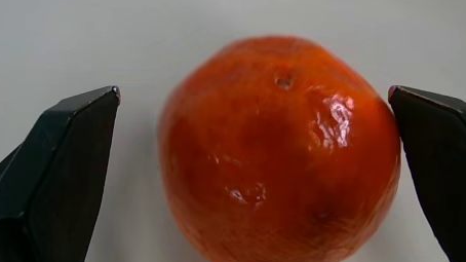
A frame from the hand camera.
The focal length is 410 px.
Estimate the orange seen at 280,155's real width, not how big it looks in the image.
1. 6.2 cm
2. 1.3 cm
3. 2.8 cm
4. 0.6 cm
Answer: 1
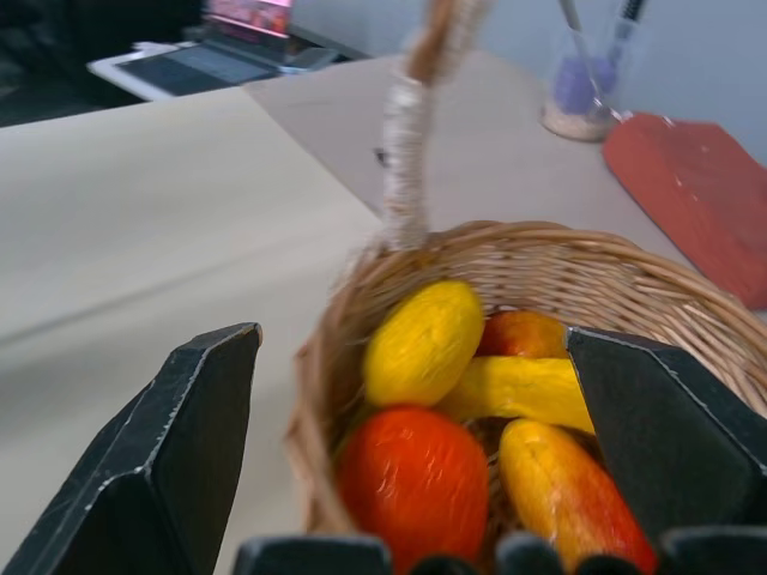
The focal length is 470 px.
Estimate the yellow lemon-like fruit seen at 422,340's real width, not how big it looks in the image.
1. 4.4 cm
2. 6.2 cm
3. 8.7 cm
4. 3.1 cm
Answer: 1
